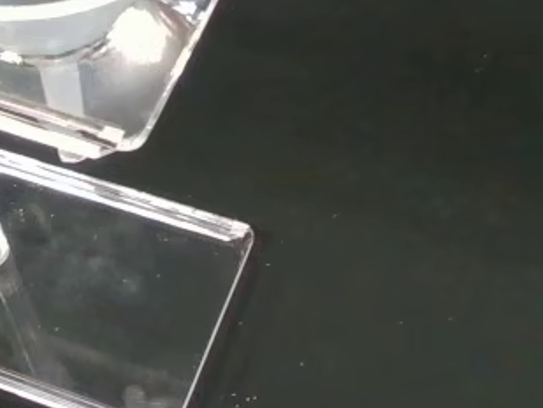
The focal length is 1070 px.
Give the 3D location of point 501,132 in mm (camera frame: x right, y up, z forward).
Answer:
(98, 31, 469)

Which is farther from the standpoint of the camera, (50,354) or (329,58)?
(329,58)

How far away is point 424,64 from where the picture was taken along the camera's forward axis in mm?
490

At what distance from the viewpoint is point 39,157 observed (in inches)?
18.14

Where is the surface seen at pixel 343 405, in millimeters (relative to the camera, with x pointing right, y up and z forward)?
(26, -74, 402)

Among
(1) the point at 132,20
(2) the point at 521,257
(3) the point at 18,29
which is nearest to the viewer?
(3) the point at 18,29

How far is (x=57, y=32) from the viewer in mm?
240

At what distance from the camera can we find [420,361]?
0.41m

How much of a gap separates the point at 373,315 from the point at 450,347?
31 millimetres

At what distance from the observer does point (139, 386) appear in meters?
0.40

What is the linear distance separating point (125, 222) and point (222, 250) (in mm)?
42

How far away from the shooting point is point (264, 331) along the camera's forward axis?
1.371 ft

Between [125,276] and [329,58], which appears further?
[329,58]

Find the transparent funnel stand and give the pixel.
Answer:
[144,335]

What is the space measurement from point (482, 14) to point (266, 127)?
11.9 centimetres

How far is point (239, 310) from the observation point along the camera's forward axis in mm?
422

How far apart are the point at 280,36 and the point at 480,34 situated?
9.1cm

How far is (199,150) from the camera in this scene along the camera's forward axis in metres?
0.46
